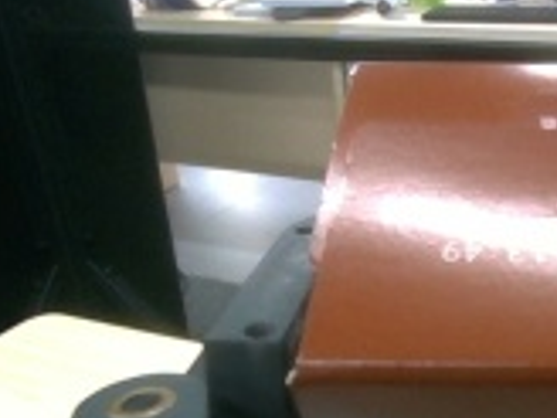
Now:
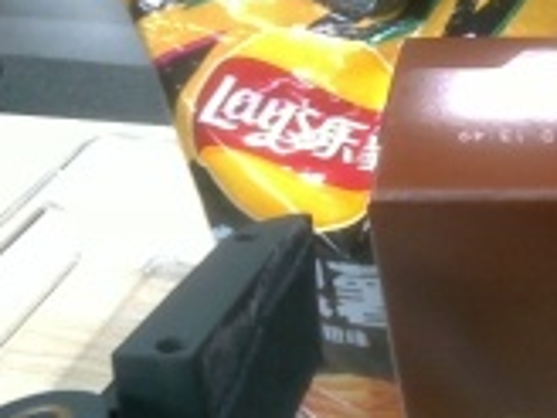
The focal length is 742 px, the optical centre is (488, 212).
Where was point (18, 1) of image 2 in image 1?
[210, 231]
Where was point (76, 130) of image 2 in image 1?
hidden
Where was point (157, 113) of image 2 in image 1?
hidden
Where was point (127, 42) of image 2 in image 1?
hidden
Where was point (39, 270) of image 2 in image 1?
out of view
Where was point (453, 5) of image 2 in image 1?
out of view
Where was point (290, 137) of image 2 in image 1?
out of view
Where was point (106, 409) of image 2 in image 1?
on the gripper
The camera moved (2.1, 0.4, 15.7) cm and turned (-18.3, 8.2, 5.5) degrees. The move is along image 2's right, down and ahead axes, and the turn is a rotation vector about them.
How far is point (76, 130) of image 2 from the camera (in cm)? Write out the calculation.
Match in image 1: hidden, so can't triangulate
Estimated depth ≈ 46.0 cm
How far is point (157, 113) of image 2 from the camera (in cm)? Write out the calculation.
Match in image 1: hidden, so can't triangulate
Estimated depth ≈ 160.5 cm
